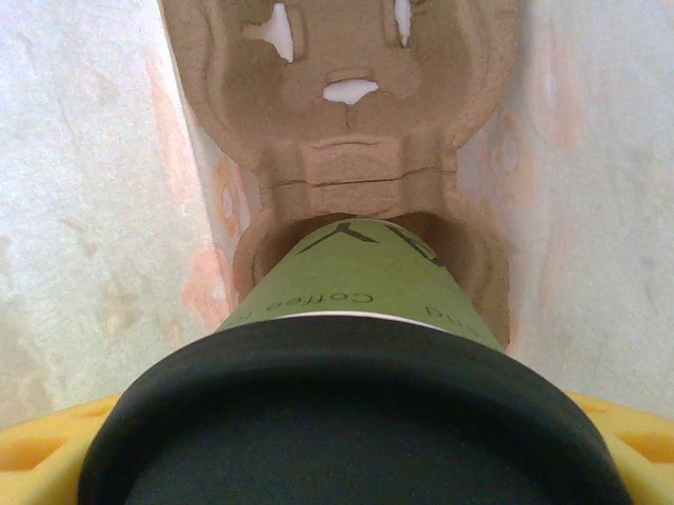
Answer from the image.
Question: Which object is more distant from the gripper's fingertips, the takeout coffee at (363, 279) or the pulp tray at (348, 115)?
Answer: the pulp tray

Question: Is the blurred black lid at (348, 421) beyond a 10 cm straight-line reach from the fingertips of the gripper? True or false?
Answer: false

